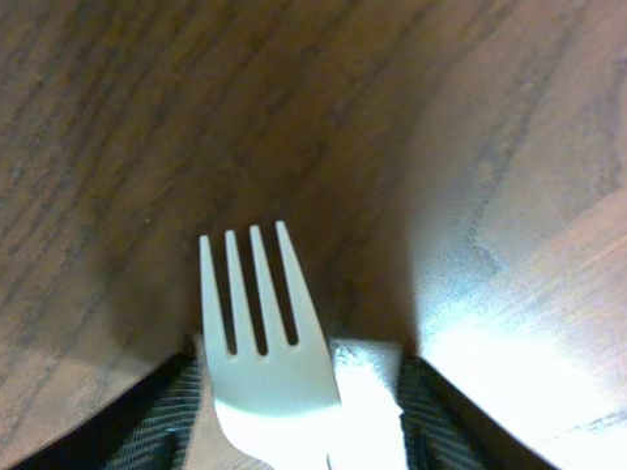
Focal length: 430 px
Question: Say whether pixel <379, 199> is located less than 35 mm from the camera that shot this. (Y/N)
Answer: N.

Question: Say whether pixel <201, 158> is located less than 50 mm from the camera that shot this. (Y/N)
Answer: N.

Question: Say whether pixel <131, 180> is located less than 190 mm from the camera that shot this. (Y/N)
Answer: Y.

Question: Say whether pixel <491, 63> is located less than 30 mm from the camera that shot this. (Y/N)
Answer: N.

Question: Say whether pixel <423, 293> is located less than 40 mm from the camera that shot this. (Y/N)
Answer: N.

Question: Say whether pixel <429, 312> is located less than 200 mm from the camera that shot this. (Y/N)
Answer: Y.

